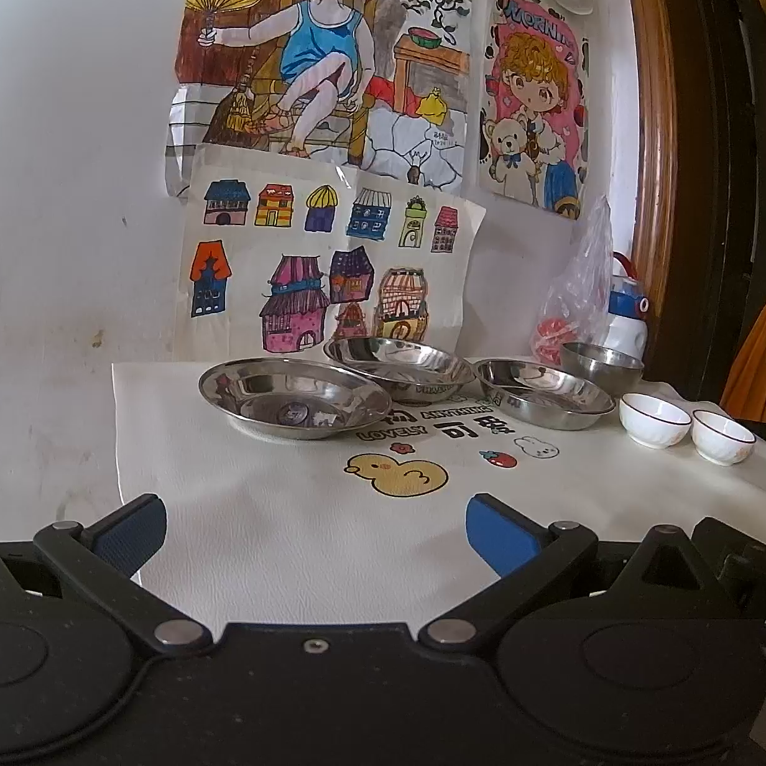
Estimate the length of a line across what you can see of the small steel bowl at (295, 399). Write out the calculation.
Actual size ≈ 15.2 cm
Edges: (198, 384), (386, 413)
Apparent size = √((386 - 198)² + (413 - 384)²) = 190 px
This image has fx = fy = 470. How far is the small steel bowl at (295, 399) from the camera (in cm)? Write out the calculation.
Depth = focal length · actual size / apparent size = 470 · 15.2 / 190 = 37.6 cm
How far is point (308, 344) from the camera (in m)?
0.54
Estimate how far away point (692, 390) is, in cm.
73.6
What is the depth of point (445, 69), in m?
0.48
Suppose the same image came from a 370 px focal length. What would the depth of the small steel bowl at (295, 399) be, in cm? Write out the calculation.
Depth = focal length · actual size / apparent size = 370 · 15.2 / 190 = 29.6 cm
